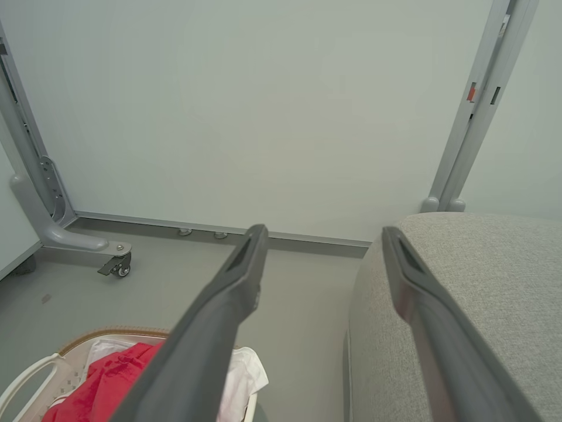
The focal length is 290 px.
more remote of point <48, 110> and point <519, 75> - point <48, 110>
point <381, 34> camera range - 0.519 m
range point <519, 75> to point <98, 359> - 0.889 m
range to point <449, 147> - 0.609 m
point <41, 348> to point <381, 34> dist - 0.898 m
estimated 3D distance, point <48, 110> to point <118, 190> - 0.230 m
